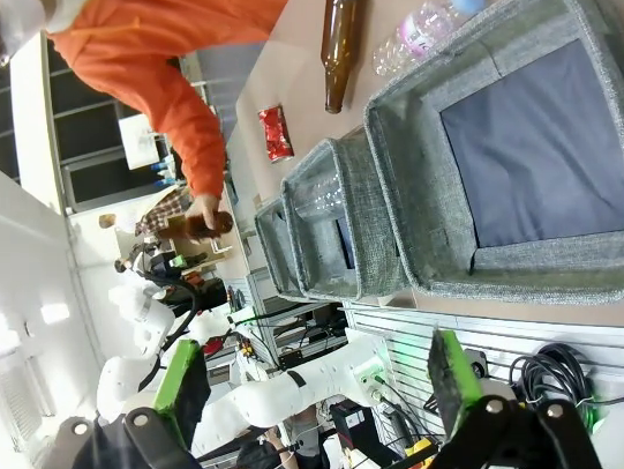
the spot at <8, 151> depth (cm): 467
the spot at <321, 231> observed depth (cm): 80
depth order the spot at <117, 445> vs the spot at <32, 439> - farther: spot at <32, 439>
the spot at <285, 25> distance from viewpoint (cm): 76
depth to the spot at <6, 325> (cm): 248
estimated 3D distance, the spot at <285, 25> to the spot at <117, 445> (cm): 81
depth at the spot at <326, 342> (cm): 267
